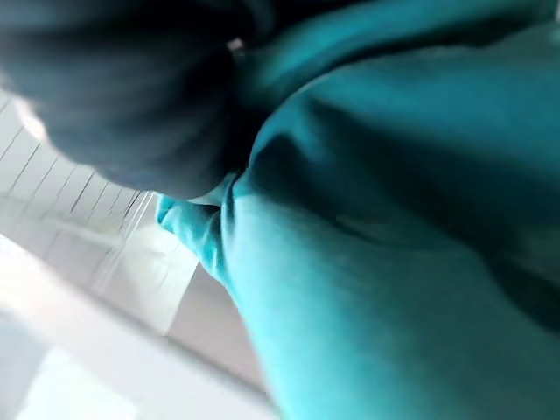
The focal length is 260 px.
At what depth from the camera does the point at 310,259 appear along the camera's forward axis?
2.78 inches

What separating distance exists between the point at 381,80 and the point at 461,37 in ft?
0.083

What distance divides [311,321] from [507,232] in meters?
0.059

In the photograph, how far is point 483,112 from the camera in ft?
0.209

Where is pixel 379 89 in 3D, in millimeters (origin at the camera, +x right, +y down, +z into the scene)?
(28, -35, 70)

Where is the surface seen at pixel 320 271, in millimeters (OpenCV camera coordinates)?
(12, 13, 68)

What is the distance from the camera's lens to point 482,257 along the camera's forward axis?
7.0cm

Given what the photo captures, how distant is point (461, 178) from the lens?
73 millimetres

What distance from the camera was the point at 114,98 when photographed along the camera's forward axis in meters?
0.062

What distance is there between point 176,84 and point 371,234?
2.51 inches

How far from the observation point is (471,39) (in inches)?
2.70

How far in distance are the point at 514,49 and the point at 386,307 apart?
67 mm

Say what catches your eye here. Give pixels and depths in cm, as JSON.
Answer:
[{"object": "teal cloth", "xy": [393, 219], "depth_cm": 7.3}]

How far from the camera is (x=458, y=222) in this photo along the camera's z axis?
2.94 inches

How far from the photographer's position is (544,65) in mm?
61
